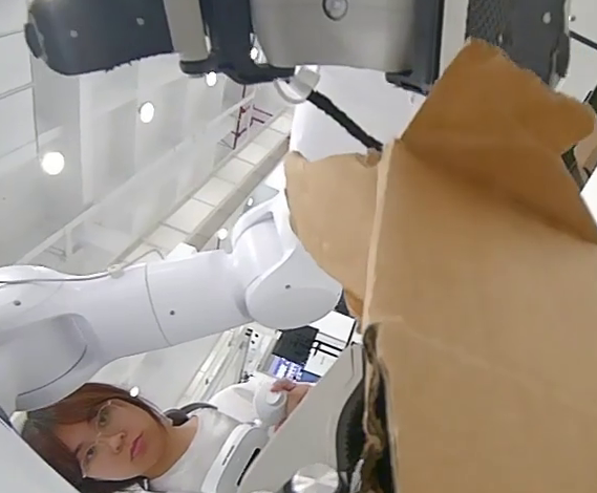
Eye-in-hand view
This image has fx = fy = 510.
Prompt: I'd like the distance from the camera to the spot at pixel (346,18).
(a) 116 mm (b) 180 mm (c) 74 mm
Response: (b) 180 mm

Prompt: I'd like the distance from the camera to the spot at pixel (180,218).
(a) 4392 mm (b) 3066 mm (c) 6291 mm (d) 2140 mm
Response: (c) 6291 mm

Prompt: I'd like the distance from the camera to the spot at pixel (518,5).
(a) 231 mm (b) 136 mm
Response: (b) 136 mm

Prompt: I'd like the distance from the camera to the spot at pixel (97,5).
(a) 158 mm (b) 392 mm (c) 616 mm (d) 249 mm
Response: (a) 158 mm

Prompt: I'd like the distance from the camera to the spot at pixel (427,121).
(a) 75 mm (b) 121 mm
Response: (b) 121 mm

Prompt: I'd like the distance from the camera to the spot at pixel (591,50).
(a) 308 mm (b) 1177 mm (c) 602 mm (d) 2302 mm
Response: (b) 1177 mm

